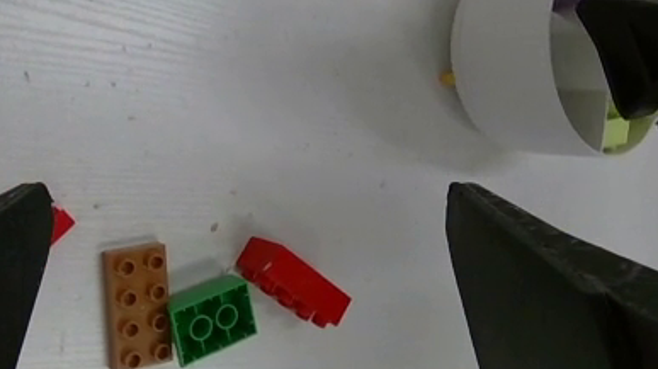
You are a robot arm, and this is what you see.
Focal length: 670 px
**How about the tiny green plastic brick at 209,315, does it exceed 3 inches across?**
no

